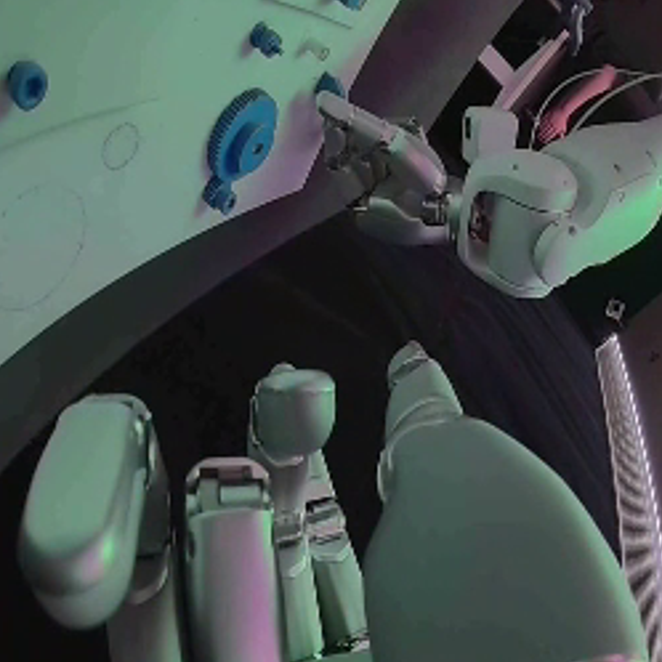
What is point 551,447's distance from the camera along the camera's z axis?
1.204 meters

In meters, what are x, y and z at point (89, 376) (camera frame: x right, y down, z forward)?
(-0.208, 0.020, 0.272)

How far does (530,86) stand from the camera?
1.368 m

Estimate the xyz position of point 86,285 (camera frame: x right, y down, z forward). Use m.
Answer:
(-0.160, -0.032, 0.211)

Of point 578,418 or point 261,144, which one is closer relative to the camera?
point 261,144

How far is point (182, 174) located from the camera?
237 millimetres

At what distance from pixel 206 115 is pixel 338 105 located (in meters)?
0.123

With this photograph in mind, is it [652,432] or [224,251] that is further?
[652,432]

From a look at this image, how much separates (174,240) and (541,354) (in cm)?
177.8

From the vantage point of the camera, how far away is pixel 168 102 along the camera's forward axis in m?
0.187

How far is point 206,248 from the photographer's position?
1.119 ft

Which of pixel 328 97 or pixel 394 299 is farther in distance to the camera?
pixel 394 299

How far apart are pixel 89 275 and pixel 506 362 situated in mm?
1415

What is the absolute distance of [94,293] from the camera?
0.231 metres

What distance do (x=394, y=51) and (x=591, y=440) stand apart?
1829 millimetres

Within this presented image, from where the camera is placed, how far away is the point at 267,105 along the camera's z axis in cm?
24.8

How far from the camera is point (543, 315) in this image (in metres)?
1.958

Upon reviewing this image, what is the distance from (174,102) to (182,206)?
0.257 feet

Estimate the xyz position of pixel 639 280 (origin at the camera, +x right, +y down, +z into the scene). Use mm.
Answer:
(2269, -450, 2088)

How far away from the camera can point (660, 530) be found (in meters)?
1.031

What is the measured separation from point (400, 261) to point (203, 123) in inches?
42.06

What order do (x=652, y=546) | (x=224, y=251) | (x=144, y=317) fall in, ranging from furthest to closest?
(x=652, y=546), (x=224, y=251), (x=144, y=317)

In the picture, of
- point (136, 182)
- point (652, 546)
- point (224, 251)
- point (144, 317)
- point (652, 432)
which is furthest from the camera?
point (652, 432)
